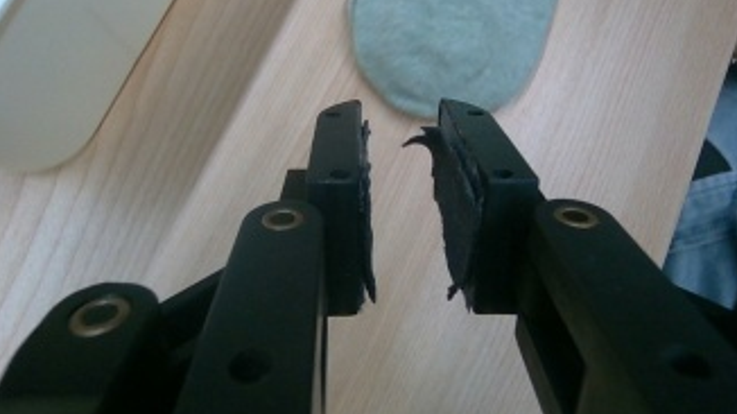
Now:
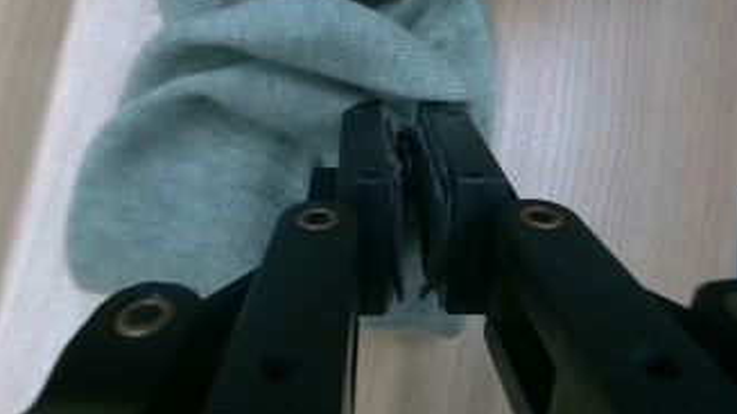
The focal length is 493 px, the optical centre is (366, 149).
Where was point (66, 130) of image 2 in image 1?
out of view
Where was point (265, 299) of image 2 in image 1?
on the gripper
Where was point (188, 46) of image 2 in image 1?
out of view
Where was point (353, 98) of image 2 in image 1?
moved
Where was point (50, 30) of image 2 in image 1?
out of view
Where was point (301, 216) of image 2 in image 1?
on the gripper
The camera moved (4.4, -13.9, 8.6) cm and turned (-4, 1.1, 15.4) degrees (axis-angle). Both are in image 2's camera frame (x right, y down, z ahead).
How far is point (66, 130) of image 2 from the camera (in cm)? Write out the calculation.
In image 1: out of view, so can't triangulate
Depth ≈ 11.9 cm
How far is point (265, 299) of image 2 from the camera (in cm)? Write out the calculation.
In image 1: it moves with the camera, so can't triangulate
Depth ≈ 5.8 cm
